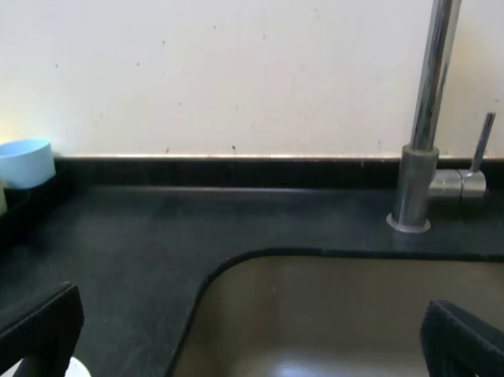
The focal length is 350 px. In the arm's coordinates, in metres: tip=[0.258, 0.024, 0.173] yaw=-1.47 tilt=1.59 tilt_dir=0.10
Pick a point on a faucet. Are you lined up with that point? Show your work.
Faucet: pixel (428, 119)
Where the gripper would land if lowered straight down: below the picture
Gap right in the picture ≈ 0.174 m
Gap up in the picture ≈ 0.286 m
Picture right, in the arm's axes = (cos(yaw), sin(yaw)) = (cos(-1.47), sin(-1.47)) = (0.101, -0.995)
Picture up, in the arm's axes = (-sin(yaw), cos(yaw)) = (0.995, 0.101)
Move = gap right * picture right + gap up * picture up = 0.174 * (0.101, -0.995) + 0.286 * (0.995, 0.101) = (0.302, -0.144) m
Target = tip + move = (0.258, 0.024) + (0.302, -0.144) = (0.560, -0.120) m
Length of the move = sqrt(0.302^2 + (-0.144)^2) = 0.335 m
Lined up (within 0.02 m)? 0.335 >= 0.02, so no
